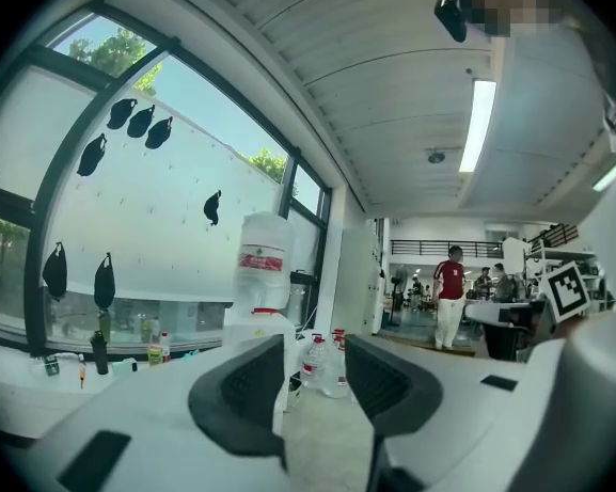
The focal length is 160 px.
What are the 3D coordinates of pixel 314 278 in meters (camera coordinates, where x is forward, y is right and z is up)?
(2.239, 0.088, -0.453)

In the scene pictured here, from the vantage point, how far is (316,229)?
2.34 m

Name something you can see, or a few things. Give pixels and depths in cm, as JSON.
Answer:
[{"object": "dispenser", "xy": [259, 322], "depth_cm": 61.6}]

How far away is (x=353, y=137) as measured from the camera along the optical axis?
6.149 ft

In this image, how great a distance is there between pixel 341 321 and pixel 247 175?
204.4cm

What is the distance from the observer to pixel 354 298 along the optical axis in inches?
78.31

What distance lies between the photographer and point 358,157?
221.5 centimetres

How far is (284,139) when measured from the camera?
173.2cm

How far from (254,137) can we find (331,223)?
5.090ft

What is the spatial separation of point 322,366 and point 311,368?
113 mm

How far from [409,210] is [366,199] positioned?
0.91m

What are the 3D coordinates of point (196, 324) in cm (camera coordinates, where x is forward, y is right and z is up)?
(101.9, -85.3, -59.0)

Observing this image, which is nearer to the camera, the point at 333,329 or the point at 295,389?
the point at 295,389

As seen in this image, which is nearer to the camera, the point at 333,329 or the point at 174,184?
the point at 174,184

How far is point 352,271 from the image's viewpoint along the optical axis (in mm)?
2097

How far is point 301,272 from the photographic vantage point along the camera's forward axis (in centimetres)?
200.2

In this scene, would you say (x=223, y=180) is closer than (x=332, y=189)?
Yes

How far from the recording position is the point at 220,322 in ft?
3.87
